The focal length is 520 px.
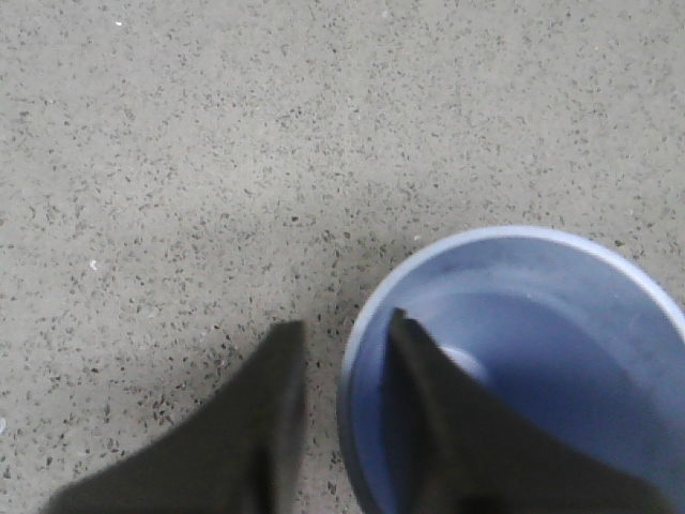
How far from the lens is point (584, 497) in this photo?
0.197ft

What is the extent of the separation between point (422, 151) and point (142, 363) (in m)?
0.152

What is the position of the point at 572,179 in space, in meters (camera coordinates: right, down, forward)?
(0.105, -0.025, 0.242)

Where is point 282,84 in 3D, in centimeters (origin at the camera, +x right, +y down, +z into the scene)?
(-3.0, -7.3, 25.8)

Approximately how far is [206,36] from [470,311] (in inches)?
7.65

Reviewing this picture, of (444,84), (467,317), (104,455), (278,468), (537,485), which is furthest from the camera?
(444,84)

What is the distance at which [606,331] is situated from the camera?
0.134m

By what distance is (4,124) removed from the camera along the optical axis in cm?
24.9

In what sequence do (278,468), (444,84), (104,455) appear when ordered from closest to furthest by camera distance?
(278,468), (104,455), (444,84)

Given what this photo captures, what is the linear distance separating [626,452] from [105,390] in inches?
7.15

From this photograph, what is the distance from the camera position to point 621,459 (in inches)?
5.07

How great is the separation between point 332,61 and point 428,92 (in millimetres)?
50

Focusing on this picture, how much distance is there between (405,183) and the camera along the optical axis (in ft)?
0.788

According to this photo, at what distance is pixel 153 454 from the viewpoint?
7.1 centimetres

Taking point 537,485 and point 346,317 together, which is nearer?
point 537,485

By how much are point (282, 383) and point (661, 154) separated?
23.1cm

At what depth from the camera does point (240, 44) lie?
0.871 ft

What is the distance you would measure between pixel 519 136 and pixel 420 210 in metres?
0.062

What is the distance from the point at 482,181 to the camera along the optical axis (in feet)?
0.790

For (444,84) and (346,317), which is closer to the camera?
(346,317)

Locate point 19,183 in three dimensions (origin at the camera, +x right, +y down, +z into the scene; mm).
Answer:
(-146, -22, 239)

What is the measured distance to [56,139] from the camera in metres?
0.246

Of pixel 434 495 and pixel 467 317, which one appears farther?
pixel 467 317
